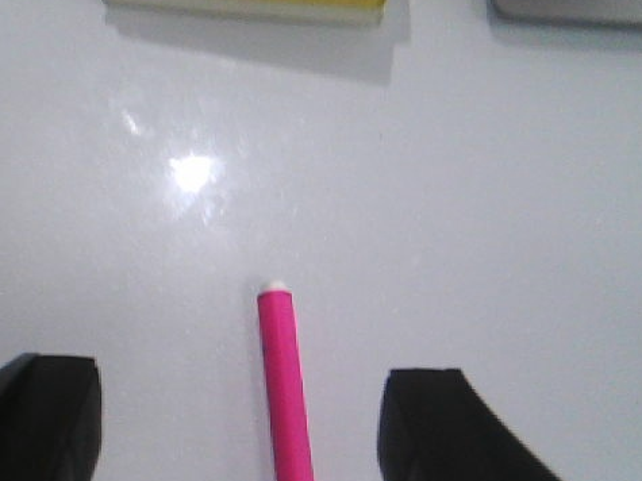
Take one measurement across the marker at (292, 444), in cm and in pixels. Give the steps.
True size ≈ 1.5 cm
Edges: (273, 447), (308, 443)
Size in the image = sqrt((308 - 273)^2 + (447 - 443)^2) = 35 px
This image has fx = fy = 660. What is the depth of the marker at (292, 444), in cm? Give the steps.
Depth = focal length * true size / size in the image = 660 * 1.5 / 35 = 28.3 cm
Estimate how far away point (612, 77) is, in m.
0.360
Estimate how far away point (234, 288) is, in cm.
30.9
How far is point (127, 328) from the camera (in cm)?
30.0
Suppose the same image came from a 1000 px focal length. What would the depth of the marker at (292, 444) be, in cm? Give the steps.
Depth = focal length * true size / size in the image = 1000 * 1.5 / 35 = 42.9 cm
